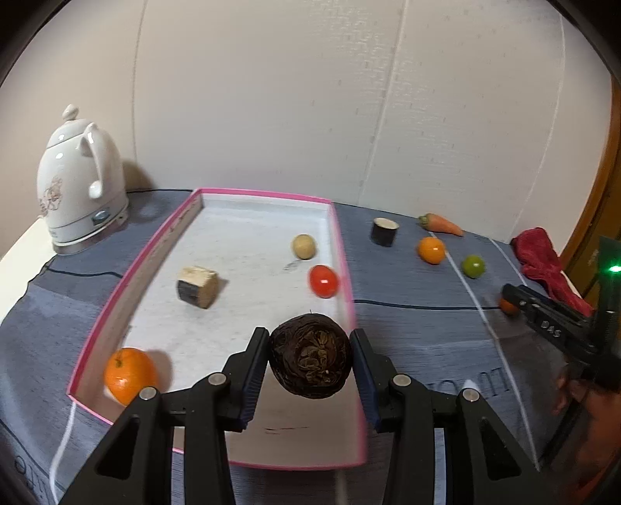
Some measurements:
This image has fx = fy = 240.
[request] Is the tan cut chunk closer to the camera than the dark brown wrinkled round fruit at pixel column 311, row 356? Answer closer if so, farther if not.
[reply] farther
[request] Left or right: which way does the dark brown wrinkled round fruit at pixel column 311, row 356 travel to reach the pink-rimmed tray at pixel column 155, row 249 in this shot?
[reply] left
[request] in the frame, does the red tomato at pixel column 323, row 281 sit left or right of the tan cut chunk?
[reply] right
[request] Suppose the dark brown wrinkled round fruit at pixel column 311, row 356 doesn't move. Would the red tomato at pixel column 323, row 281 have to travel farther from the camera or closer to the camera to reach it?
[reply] closer
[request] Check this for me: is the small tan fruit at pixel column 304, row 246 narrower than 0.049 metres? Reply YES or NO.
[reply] YES
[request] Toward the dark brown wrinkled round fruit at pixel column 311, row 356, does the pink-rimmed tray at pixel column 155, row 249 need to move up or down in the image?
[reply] down
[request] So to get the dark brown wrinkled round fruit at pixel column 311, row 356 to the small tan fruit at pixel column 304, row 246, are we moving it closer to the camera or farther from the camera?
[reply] farther
